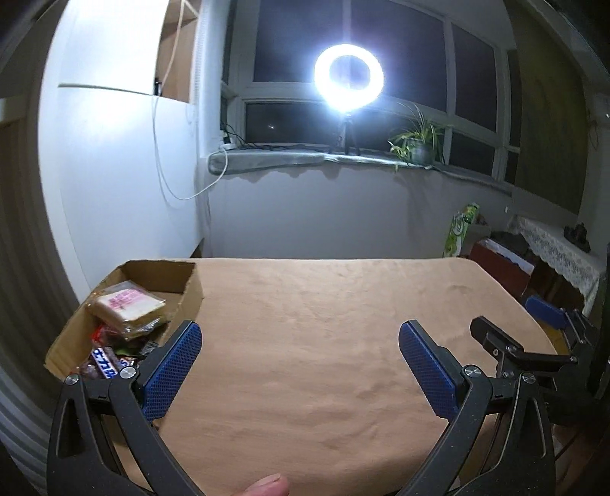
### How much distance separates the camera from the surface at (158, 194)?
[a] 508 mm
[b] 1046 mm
[a]

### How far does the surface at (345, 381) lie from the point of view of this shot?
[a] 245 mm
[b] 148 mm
[a]

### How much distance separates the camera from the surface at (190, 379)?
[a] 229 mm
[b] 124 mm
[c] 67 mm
[a]

